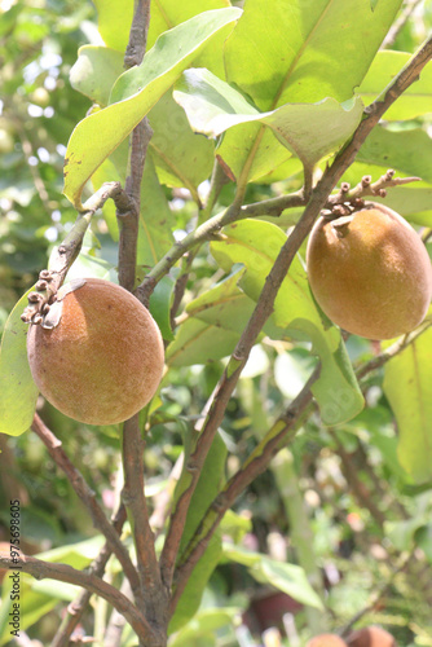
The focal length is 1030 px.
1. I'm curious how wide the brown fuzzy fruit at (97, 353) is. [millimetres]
72 millimetres
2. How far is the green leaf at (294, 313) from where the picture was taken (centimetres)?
63.4 centimetres
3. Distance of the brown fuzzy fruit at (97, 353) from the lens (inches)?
20.2 inches
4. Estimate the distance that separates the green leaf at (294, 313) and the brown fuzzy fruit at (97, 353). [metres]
0.163 metres
